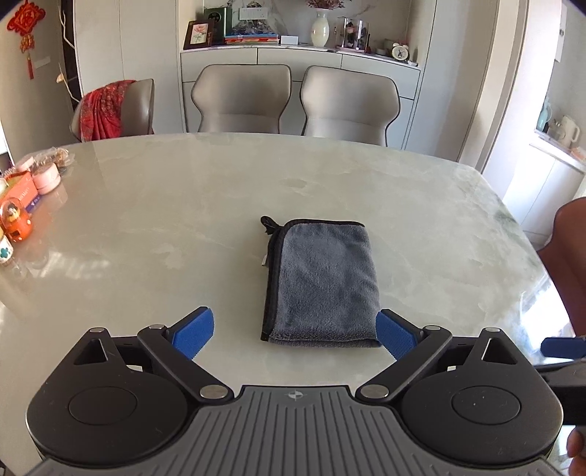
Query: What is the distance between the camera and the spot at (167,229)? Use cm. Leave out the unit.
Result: 41.8
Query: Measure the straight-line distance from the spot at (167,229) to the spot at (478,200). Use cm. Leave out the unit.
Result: 68.7
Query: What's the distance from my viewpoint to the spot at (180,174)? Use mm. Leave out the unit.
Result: 538
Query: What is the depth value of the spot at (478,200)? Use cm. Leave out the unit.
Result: 56.1
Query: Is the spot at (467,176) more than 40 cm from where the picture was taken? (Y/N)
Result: Y
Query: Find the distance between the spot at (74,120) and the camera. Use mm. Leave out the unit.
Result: 843
